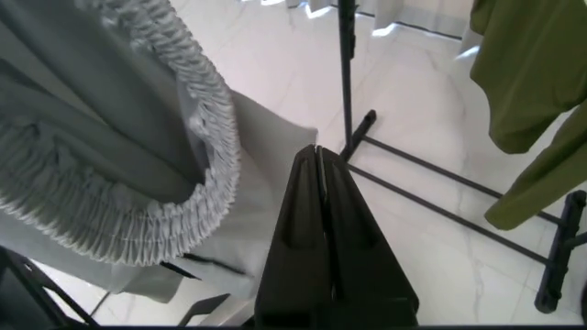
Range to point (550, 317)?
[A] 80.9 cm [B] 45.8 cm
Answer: A
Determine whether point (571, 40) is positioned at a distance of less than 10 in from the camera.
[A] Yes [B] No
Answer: B
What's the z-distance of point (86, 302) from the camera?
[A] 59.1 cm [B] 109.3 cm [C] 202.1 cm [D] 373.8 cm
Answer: B
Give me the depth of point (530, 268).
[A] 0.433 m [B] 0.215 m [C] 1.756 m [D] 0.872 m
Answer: D
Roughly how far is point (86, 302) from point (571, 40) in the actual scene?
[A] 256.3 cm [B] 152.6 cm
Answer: B
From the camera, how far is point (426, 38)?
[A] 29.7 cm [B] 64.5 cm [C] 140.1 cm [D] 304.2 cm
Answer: C
